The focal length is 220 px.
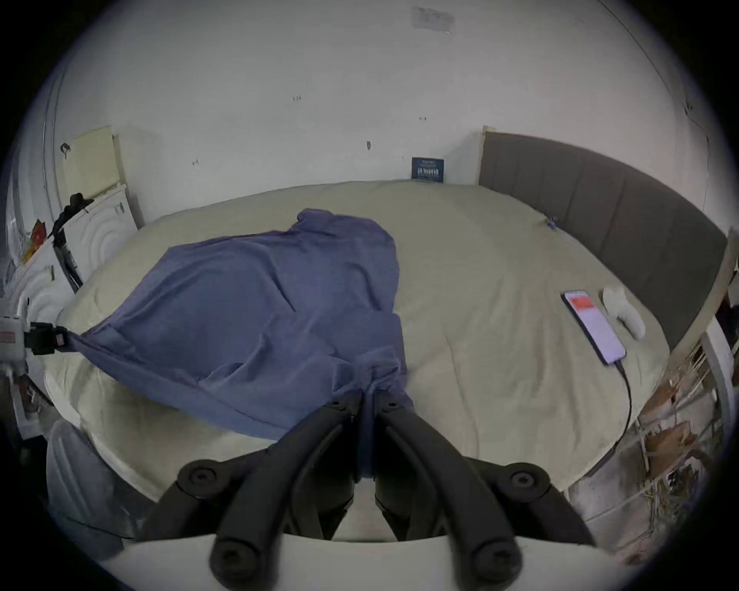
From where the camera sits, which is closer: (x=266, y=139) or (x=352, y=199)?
(x=352, y=199)

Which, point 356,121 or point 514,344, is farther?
point 356,121

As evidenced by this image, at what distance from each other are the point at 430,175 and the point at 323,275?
40.91 inches

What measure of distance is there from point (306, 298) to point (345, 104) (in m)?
1.042

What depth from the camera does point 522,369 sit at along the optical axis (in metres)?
0.211

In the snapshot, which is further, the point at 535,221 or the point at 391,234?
the point at 535,221

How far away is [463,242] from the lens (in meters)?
0.431

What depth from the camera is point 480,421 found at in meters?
0.174

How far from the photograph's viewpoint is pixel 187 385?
0.167 metres

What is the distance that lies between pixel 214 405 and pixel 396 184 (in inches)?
38.06

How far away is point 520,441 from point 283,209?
78.9cm

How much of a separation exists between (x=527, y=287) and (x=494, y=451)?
0.922 feet

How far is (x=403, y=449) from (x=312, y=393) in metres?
0.135

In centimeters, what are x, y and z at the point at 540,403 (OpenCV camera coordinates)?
(19.1, 11.9, 17.6)

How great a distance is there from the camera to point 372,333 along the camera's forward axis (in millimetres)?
231

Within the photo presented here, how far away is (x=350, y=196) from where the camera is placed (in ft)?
2.363

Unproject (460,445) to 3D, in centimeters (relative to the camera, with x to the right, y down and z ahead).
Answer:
(8.3, 13.7, 15.9)

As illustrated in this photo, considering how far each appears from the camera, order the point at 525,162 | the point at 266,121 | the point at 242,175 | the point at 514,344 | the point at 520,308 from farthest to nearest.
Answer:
the point at 242,175 → the point at 266,121 → the point at 525,162 → the point at 520,308 → the point at 514,344

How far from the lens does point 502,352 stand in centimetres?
23.3

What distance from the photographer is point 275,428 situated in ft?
0.513

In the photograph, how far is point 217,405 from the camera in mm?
160

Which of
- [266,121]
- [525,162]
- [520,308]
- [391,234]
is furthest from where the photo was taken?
[266,121]

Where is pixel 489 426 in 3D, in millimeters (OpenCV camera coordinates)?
(117, 127, 169)
